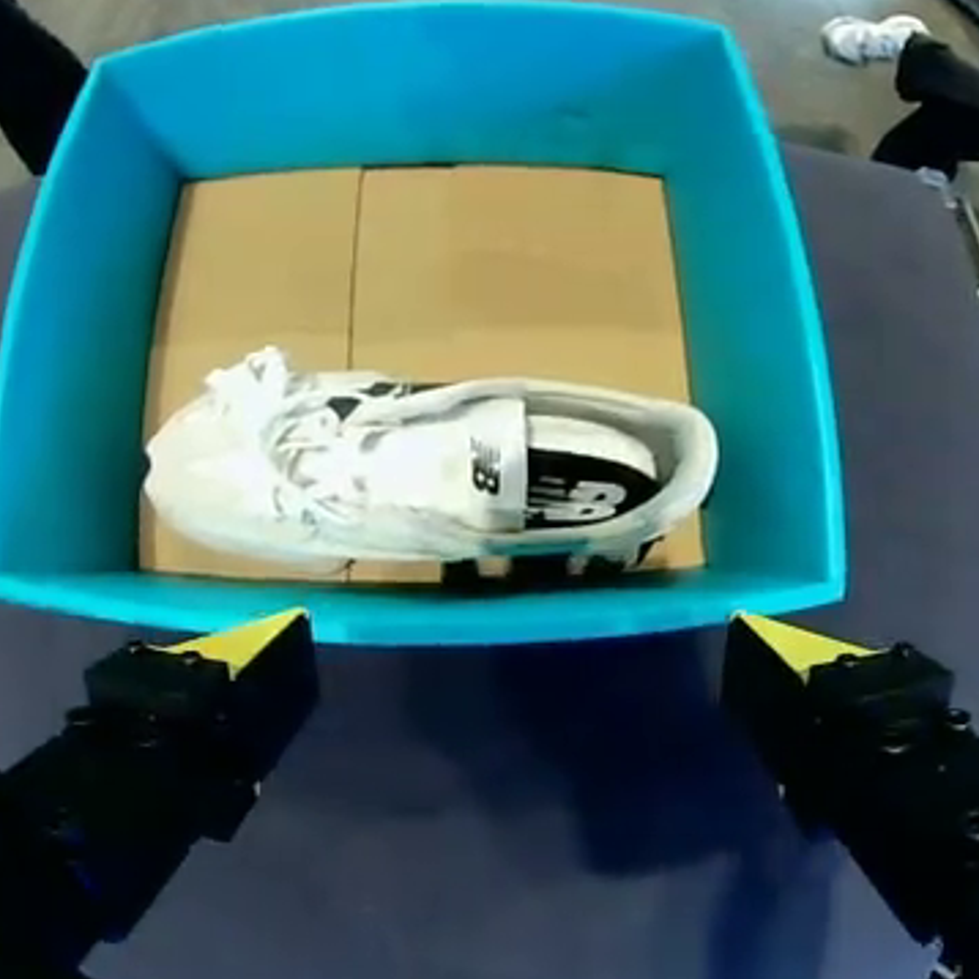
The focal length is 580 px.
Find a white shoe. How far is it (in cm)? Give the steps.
Pixel: (430, 471)
Opposite edges: (418, 561), (441, 384)
Span in the image = sqrt((441 - 418)^2 + (561 - 384)^2) = 178 px
True span ≈ 7.4 cm
Distance from the camera = focal length * true span / span in the image = 580 * 7.4 / 178 = 24.1 cm
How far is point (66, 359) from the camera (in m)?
0.235
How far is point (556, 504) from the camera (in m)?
0.285
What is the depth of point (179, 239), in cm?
34.1
